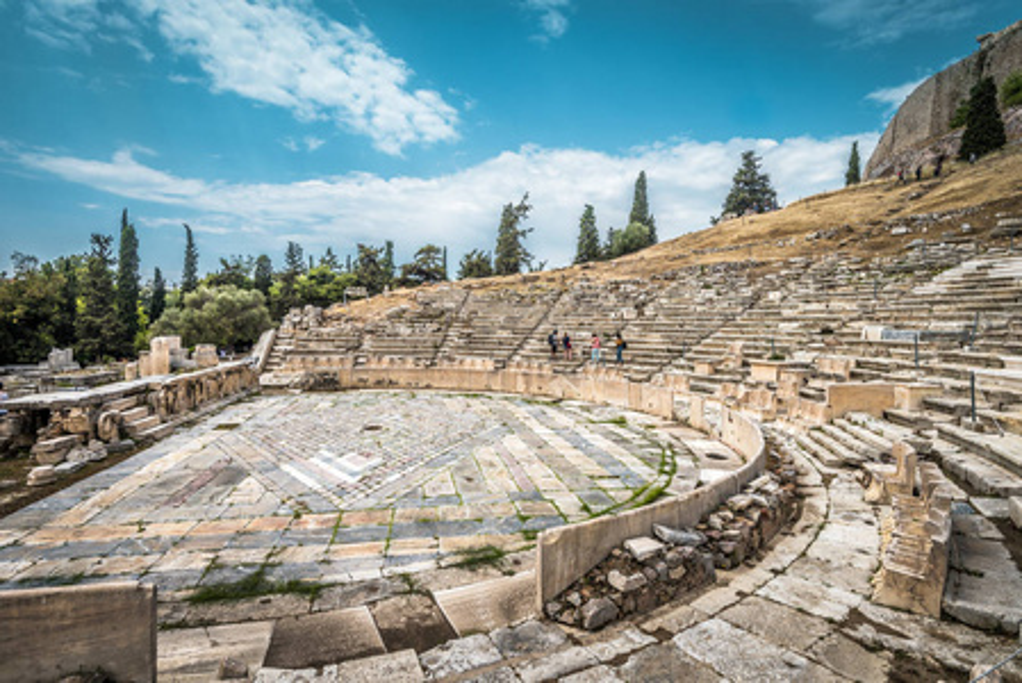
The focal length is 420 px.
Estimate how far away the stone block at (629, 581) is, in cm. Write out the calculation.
Edge pixels: (606, 578), (647, 583)
Physical span ≈ 30.7 cm
Apparent span = √((647 − 606)² + (583 − 578)²) = 41 px
Distance from the camera = focal length × physical span ÷ apparent span = 420 × 30.7 ÷ 41 = 314.5 cm
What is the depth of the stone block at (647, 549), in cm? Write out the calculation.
Edge pixels: (628, 553), (663, 544)
Physical span ≈ 29.4 cm
Apparent span = √((663 − 628)² + (553 − 544)²) = 36 px
Distance from the camera = focal length × physical span ÷ apparent span = 420 × 29.4 ÷ 36 = 343.0 cm
